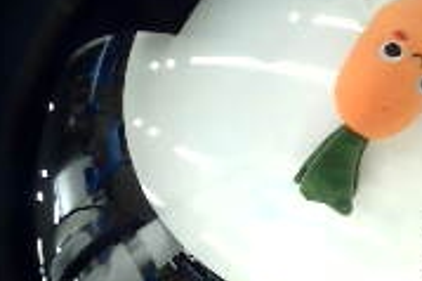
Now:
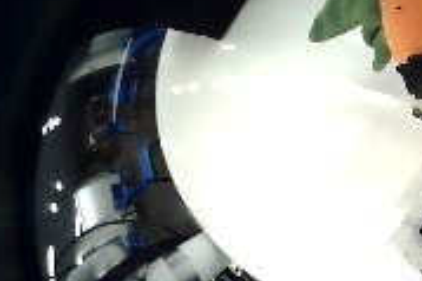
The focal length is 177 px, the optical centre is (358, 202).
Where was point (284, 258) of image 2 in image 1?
[220, 245]
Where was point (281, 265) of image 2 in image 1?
[219, 252]
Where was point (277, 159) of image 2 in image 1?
[208, 154]
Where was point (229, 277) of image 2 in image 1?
[187, 262]
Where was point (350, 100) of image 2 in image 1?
[264, 101]
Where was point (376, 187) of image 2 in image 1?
[285, 184]
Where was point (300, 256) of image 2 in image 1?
[232, 243]
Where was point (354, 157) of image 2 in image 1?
[267, 155]
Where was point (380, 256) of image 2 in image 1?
[296, 247]
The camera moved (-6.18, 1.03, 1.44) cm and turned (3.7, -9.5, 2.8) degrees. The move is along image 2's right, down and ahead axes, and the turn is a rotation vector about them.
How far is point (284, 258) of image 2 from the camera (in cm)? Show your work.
In image 1: (220, 245)
Lens distortion: too large to triangulate
Estimated depth ≈ 23.6 cm
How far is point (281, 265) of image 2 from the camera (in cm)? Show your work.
In image 1: (219, 252)
Lens distortion: too large to triangulate
Estimated depth ≈ 24.3 cm
